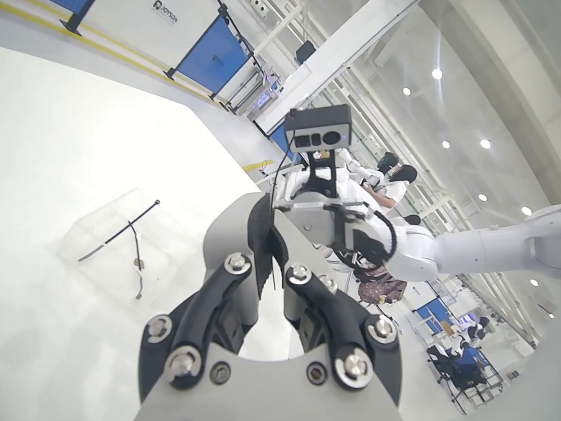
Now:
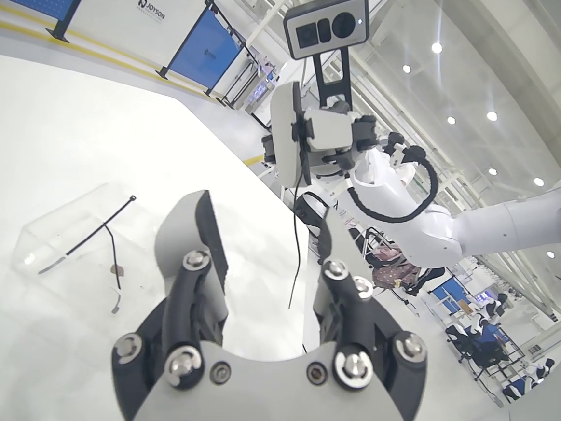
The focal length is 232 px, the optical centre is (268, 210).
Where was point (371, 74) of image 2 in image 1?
[372, 94]
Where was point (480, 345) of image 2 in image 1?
[460, 367]
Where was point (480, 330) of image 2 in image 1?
[461, 353]
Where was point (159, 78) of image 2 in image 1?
[166, 79]
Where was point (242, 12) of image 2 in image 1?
[253, 21]
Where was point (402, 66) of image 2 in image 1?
[402, 89]
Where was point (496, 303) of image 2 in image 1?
[478, 327]
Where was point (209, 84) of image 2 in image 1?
[214, 89]
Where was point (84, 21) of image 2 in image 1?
[98, 16]
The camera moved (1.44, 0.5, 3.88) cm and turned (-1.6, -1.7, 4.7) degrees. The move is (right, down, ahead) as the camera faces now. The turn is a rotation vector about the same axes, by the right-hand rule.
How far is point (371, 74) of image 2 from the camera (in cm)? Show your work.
Match in image 1: (372, 94)
Lens distortion: small
With the camera's turn undone = (372, 94) rotated by (1.6, 1.7, -4.7) degrees = (372, 75)
Shift in x = 372 - 371 = 1 px, too small to triangulate
Estimated depth ~ 467.5 cm
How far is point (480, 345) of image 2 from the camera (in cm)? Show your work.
Match in image 1: (460, 367)
Lens distortion: too large to triangulate
Estimated depth ~ 333.0 cm
